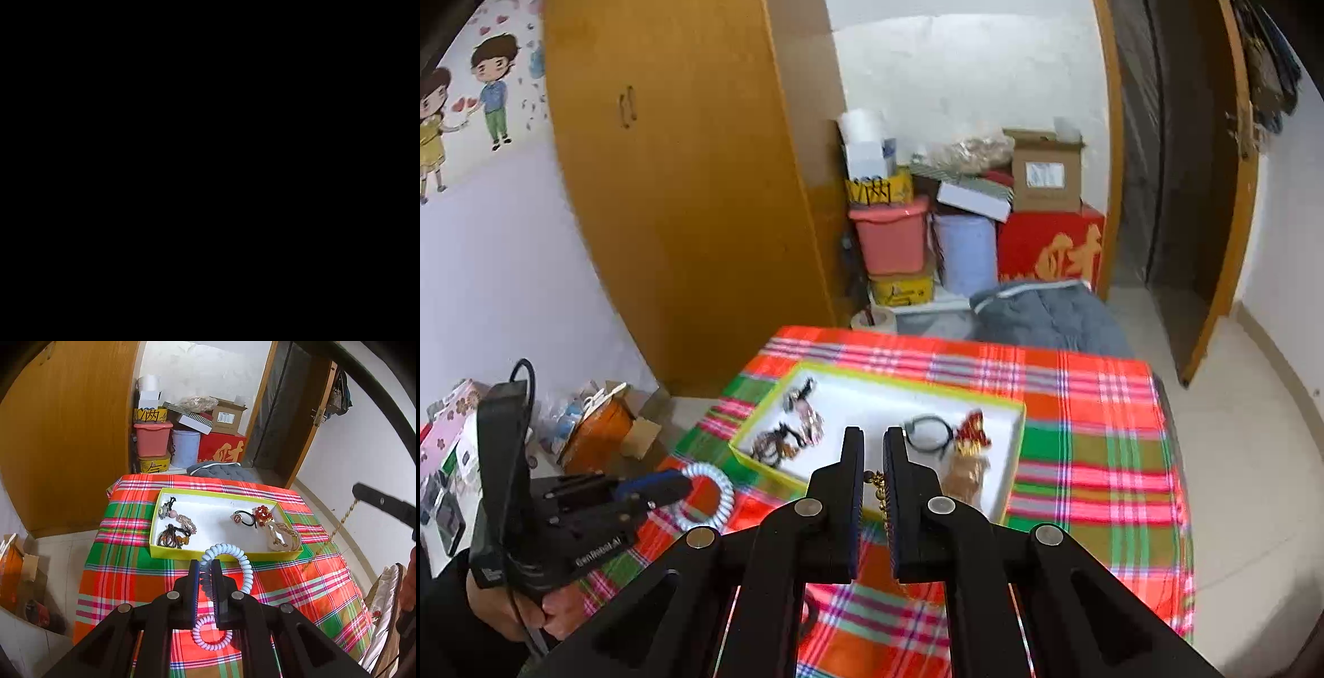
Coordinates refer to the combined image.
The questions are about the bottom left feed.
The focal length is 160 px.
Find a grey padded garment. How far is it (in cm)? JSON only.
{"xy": [220, 471], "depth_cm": 94.9}
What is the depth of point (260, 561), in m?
0.273
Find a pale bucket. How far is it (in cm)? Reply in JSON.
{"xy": [186, 448], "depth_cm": 94.3}
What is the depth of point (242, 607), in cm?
7.0
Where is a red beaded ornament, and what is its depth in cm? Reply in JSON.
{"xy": [263, 514], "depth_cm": 34.9}
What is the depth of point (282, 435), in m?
1.657
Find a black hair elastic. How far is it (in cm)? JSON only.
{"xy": [247, 518], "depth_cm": 35.1}
